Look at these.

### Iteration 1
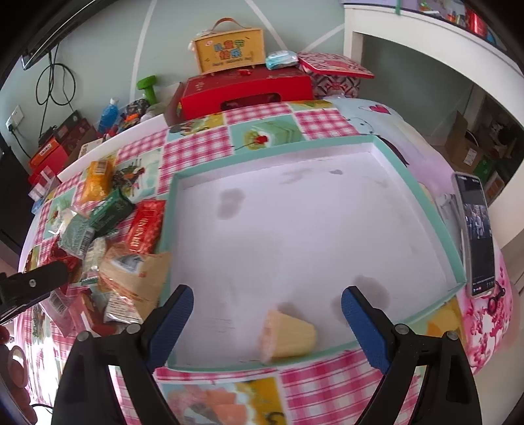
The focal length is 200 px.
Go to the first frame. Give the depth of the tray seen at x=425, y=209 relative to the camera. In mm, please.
180mm
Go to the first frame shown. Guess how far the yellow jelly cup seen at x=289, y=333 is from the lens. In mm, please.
134mm

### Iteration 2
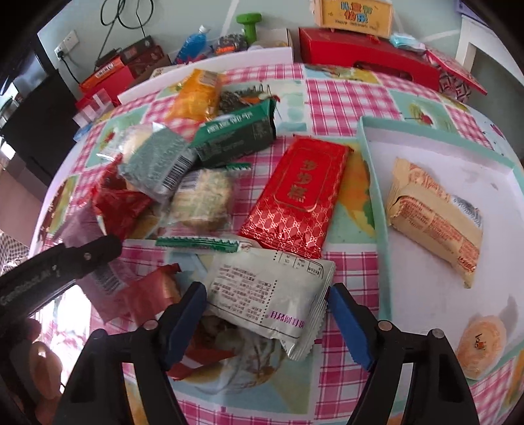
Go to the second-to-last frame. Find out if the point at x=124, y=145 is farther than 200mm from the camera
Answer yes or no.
yes
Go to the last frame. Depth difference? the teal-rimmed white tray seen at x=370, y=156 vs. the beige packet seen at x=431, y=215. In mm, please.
35mm
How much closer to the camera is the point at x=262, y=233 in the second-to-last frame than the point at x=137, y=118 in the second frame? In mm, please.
33mm
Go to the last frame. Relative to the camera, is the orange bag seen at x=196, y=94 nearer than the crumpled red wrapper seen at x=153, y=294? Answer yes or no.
no
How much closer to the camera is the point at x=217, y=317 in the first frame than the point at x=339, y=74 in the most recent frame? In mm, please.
50mm
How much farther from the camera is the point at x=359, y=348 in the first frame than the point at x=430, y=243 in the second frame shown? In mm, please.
37mm
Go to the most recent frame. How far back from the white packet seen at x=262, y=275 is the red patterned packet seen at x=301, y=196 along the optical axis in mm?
28mm
